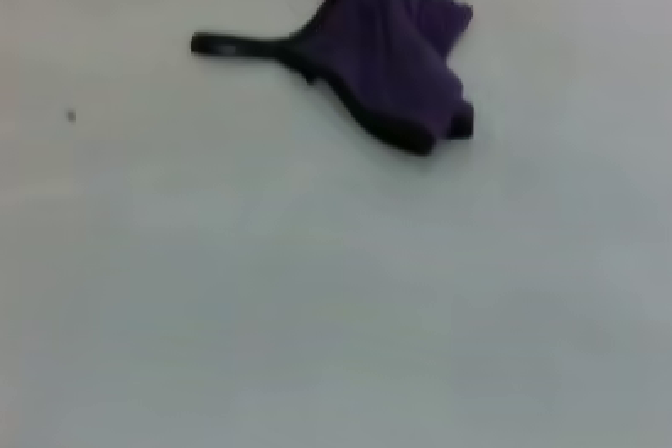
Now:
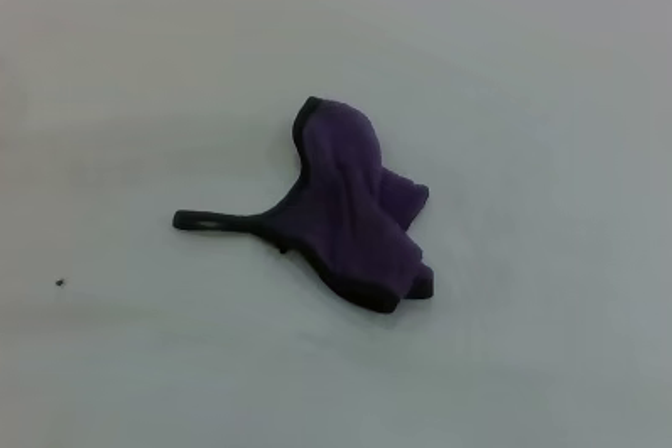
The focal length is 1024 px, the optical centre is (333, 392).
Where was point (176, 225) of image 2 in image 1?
[194, 48]
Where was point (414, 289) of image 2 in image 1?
[452, 128]
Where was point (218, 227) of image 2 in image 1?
[240, 51]
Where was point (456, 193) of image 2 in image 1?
[503, 12]
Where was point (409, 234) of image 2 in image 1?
[448, 62]
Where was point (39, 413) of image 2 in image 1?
[53, 261]
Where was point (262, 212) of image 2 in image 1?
[288, 34]
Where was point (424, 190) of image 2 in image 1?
[467, 9]
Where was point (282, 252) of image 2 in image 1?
[309, 82]
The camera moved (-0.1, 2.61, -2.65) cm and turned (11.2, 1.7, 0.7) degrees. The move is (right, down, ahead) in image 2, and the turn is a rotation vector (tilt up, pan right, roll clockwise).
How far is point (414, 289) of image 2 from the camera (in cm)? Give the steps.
Match in image 1: (452, 128)
Lens distortion: small
With the camera's turn undone = (452, 128) rotated by (-11.2, -1.7, -0.7) degrees = (416, 333)
Parallax in y = 333 - 289 = 44 px
Pixels from centre = 333 - 392 = -59 px
Depth = (focal length * move down - pixels from centre * move ahead) / parallax = (1024 * 2.61 - (-59) * (-2.65)) / 44 = (2672.64 - 156.35) / 44 = 2516.29 / 44 = 57.2 cm
